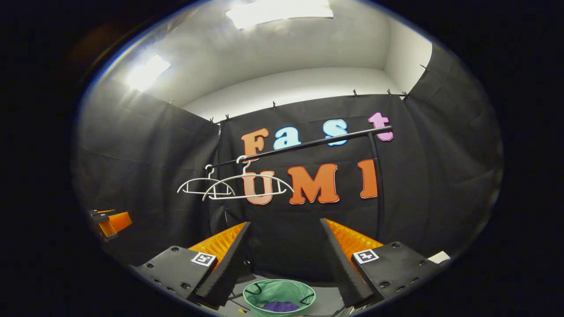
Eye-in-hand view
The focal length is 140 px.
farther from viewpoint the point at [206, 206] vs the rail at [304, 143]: The point at [206, 206]
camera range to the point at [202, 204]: 1.155m
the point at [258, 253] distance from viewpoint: 1.058m
